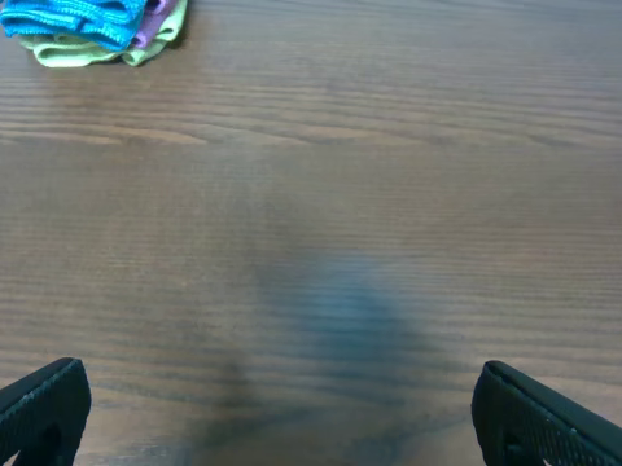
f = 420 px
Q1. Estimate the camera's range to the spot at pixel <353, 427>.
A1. around 194 mm

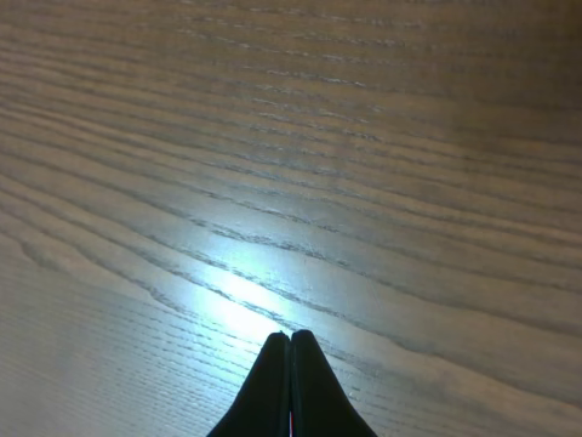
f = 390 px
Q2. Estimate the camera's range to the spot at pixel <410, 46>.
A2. around 152 mm

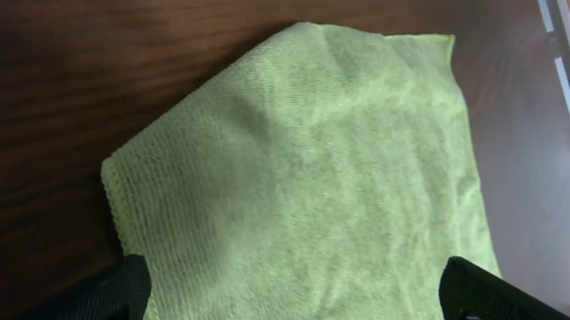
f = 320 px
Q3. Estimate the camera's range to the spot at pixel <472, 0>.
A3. around 393 mm

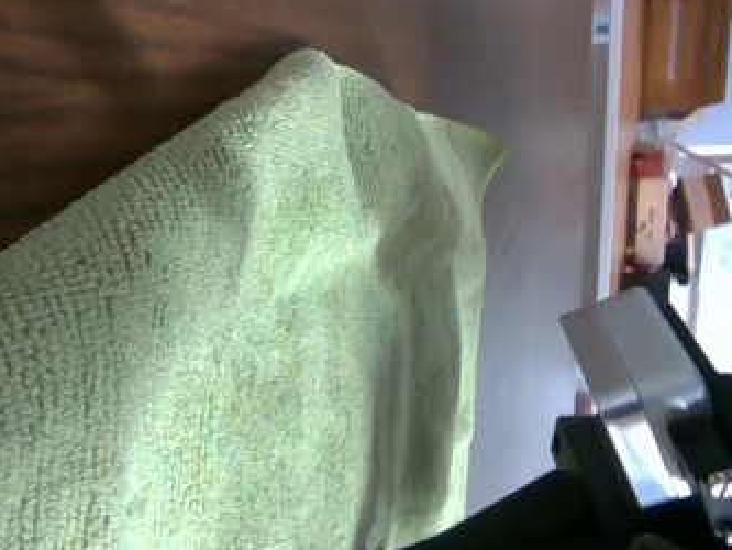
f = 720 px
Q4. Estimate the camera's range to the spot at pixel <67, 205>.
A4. around 110 mm

